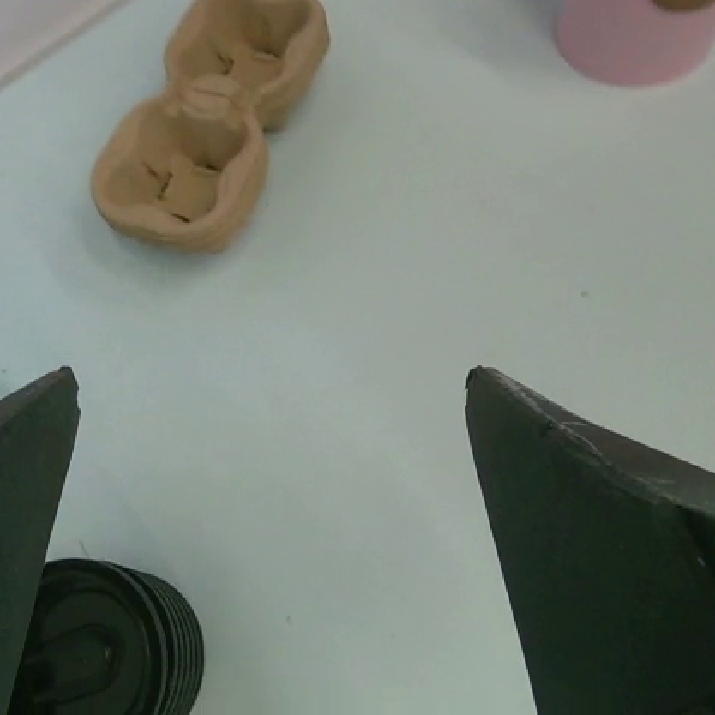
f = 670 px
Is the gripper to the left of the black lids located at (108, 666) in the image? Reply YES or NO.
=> NO
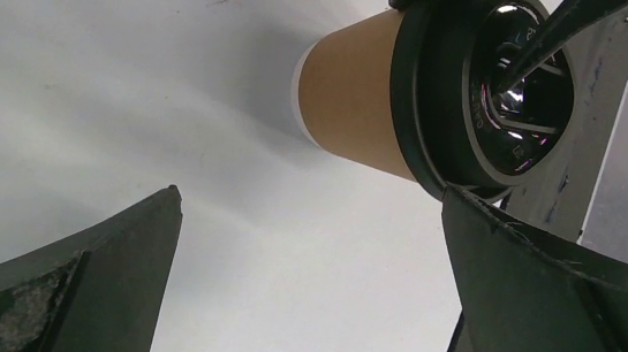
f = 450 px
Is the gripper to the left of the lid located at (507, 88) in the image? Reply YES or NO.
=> YES
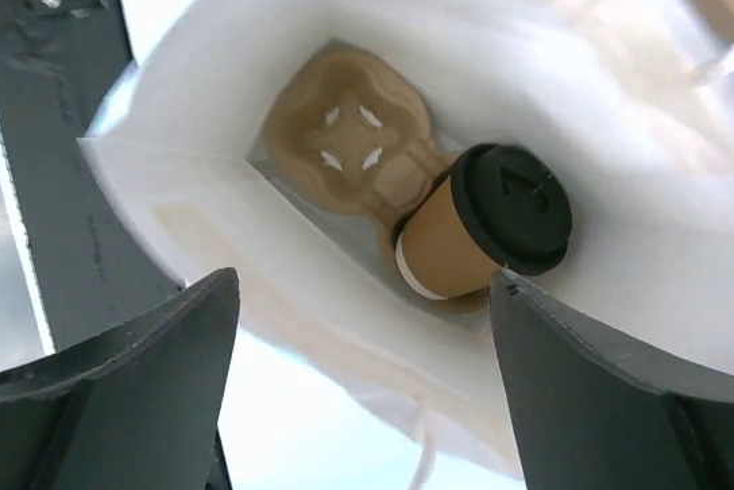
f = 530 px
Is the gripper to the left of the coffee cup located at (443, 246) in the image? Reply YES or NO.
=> YES
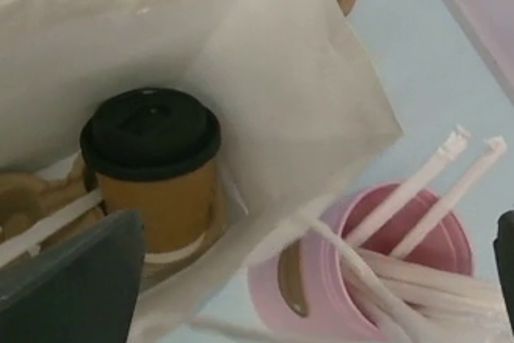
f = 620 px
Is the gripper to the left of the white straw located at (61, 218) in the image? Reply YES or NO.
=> NO
